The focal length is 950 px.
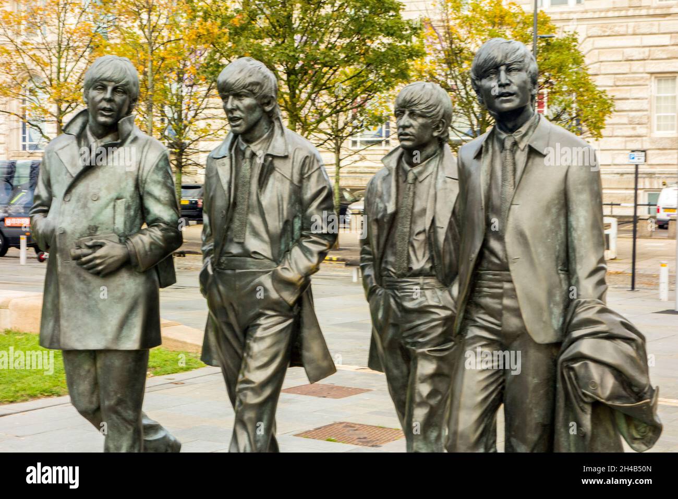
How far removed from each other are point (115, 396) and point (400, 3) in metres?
19.6

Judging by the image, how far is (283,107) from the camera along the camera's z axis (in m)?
22.9

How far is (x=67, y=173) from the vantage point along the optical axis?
17.6 ft

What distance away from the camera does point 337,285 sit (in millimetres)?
19297

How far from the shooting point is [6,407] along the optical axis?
26.8 feet

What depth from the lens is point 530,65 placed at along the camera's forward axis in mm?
4523

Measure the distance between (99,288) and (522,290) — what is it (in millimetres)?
2318

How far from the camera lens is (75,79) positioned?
27922 millimetres

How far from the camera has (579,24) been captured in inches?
1423

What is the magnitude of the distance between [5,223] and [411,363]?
2326 centimetres

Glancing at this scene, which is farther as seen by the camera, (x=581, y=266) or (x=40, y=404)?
(x=40, y=404)

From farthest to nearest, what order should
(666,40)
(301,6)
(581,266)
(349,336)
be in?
(666,40) > (301,6) > (349,336) > (581,266)

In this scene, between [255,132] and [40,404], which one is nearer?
[255,132]

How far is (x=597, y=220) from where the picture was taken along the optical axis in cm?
437

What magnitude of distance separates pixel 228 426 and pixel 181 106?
18573 mm

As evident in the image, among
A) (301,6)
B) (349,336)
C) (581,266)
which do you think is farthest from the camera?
(301,6)

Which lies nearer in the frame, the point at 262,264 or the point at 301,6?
the point at 262,264

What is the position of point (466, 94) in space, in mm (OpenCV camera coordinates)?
(3201, -3895, 23844)

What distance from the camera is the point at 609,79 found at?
117 feet

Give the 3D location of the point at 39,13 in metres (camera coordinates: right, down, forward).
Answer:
(-7.98, -6.28, 25.34)

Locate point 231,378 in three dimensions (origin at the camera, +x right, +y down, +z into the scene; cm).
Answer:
(-62, 74, 547)

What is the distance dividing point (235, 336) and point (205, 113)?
2986 cm

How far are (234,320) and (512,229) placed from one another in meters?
1.76
